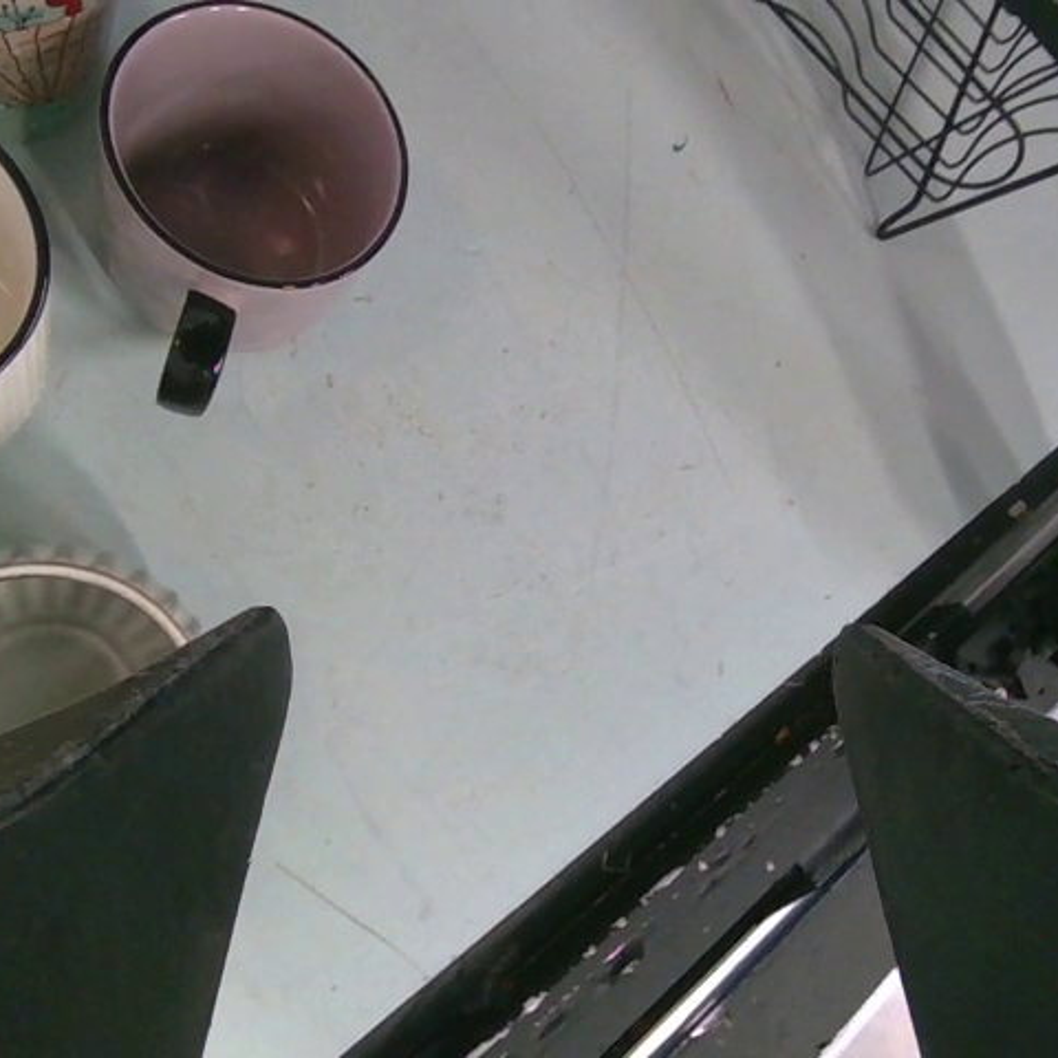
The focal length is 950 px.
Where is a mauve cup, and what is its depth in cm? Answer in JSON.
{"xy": [254, 142], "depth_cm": 33.8}
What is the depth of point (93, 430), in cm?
32.7
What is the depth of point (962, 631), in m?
0.510
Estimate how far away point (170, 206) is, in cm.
34.3
